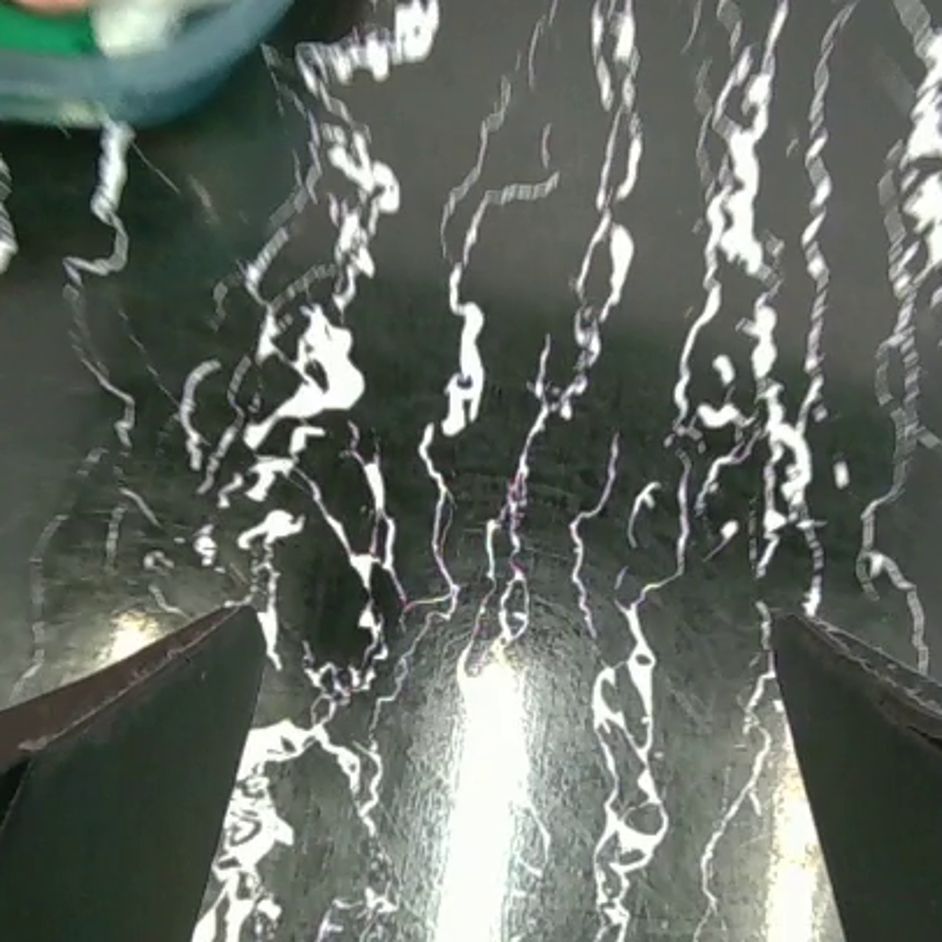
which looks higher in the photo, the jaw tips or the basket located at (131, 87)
The basket located at (131, 87)

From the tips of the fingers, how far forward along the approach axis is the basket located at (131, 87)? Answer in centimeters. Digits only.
19.0

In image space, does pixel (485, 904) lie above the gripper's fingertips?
No

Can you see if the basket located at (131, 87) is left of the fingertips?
Yes

